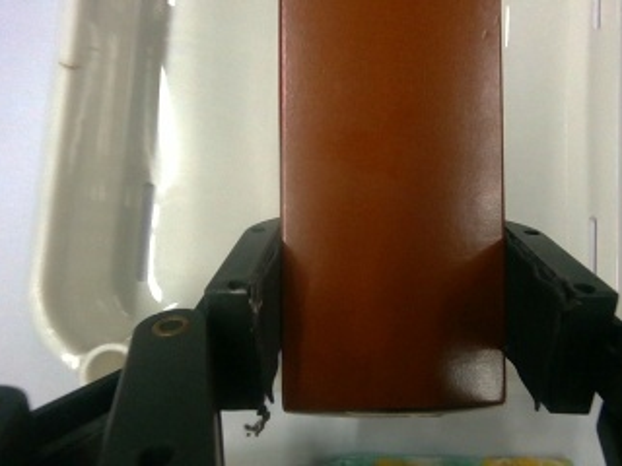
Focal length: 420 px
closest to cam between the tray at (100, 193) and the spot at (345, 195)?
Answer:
The spot at (345, 195)
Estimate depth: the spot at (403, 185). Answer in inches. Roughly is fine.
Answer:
~3 inches
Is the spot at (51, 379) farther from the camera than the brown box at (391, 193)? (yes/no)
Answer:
Yes
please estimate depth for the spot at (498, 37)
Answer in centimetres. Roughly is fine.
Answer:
~8 centimetres
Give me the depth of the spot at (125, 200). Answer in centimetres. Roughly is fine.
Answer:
~15 centimetres
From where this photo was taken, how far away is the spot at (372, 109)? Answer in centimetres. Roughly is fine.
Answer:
~8 centimetres
